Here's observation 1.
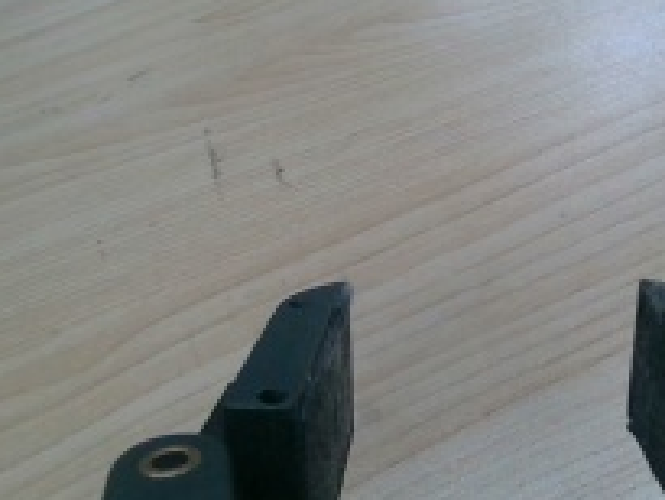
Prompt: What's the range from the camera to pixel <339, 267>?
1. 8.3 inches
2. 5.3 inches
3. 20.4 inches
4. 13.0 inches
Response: 1.

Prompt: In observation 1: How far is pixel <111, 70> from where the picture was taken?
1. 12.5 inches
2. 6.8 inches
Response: 1.

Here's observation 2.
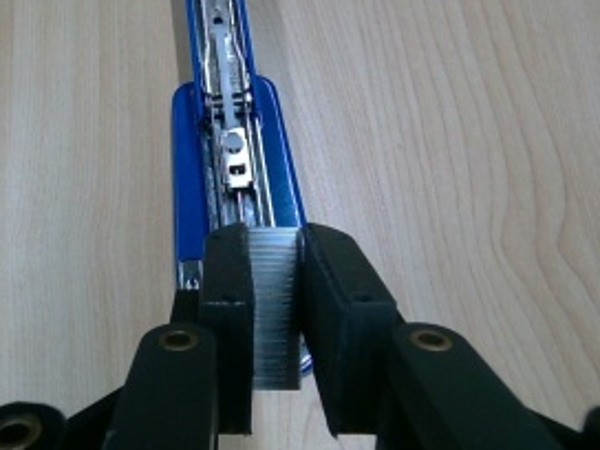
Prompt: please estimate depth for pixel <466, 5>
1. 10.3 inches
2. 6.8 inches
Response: 1.

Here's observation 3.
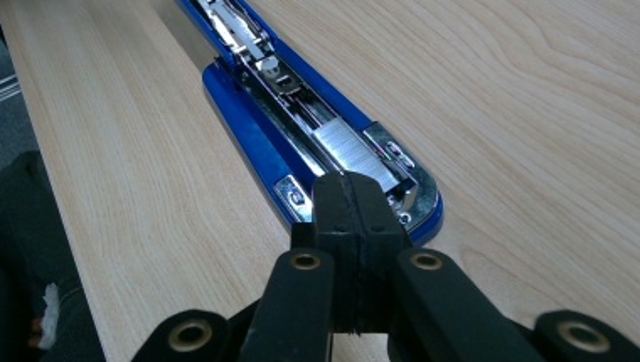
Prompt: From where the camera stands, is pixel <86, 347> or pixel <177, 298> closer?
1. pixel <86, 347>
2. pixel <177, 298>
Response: 2.

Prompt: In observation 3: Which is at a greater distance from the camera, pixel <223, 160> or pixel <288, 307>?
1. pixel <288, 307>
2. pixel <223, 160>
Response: 2.

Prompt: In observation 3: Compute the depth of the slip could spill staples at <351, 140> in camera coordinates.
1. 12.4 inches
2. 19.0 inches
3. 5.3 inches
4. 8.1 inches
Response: 3.

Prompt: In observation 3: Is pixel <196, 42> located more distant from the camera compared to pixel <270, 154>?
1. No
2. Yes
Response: 2.

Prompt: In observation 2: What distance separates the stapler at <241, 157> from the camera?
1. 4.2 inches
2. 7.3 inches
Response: 2.

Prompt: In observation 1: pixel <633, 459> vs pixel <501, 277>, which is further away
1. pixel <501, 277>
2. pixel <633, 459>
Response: 1.

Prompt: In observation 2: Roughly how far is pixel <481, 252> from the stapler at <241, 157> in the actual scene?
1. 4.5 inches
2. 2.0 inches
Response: 1.

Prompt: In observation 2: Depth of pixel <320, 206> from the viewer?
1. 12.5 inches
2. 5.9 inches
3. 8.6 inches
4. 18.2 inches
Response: 3.

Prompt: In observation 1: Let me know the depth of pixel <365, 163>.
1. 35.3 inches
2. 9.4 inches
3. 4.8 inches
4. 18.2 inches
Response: 2.

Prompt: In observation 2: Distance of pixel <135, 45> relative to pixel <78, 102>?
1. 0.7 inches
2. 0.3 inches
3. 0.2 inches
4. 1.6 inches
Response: 4.

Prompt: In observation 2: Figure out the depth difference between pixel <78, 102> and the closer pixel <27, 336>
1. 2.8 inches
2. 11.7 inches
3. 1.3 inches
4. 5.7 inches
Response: 3.

